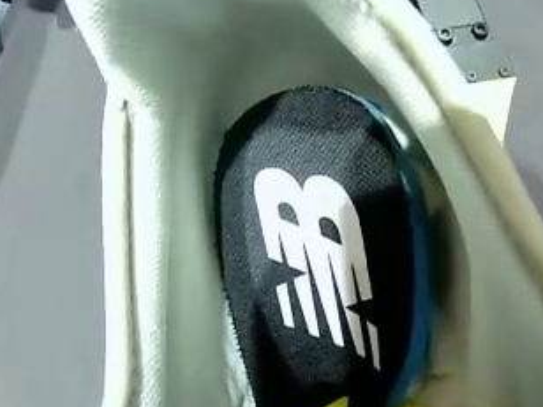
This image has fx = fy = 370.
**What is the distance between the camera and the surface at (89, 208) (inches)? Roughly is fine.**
8 in.

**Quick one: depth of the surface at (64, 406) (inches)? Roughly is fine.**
7 in.

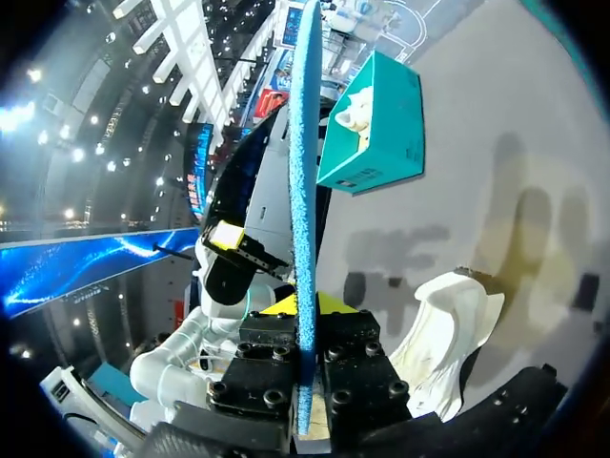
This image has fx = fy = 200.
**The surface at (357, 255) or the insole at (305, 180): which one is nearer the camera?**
The insole at (305, 180).

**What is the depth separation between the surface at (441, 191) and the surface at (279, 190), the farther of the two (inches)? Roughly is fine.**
90 in.

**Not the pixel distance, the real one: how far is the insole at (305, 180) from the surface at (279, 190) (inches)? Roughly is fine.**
102 in.

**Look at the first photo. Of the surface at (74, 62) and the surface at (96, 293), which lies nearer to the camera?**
The surface at (96, 293).

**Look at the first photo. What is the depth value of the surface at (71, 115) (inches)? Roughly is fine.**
9 in.

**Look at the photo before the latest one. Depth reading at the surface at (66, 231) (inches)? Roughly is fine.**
8 in.

